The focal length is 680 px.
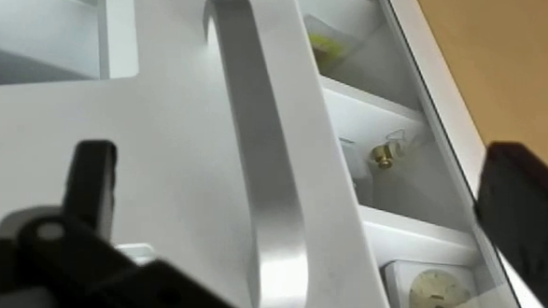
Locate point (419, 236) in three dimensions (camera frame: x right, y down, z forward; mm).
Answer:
(181, 104, 925)

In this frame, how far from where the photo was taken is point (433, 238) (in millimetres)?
940

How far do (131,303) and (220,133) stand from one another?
0.438 ft

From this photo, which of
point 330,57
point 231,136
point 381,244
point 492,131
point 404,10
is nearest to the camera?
point 231,136

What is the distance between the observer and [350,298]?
0.196 metres

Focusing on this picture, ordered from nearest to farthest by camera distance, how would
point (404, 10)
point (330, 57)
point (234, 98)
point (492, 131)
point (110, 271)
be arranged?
point (110, 271)
point (234, 98)
point (492, 131)
point (404, 10)
point (330, 57)

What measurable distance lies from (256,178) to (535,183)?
0.223 feet

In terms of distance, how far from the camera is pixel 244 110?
19.7 cm

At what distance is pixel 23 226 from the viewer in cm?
11.2

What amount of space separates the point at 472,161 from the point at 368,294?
2.777ft

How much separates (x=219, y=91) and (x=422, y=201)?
0.863 m

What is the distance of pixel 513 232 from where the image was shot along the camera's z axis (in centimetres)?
15.7

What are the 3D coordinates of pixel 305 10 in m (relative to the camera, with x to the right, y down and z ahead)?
(0.054, -0.251, 1.202)

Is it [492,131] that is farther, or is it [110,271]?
[492,131]

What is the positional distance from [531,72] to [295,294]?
907 mm

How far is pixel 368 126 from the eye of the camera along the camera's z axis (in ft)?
3.509

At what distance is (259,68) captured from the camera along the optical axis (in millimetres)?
207

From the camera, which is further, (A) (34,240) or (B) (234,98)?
(B) (234,98)

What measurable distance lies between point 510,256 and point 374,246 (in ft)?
2.521

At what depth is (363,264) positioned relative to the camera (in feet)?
0.665

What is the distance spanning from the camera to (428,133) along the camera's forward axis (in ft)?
3.524

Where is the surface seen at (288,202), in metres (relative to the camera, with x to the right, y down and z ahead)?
(0.003, 0.012, 0.184)

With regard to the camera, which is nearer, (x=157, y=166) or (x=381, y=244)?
(x=157, y=166)
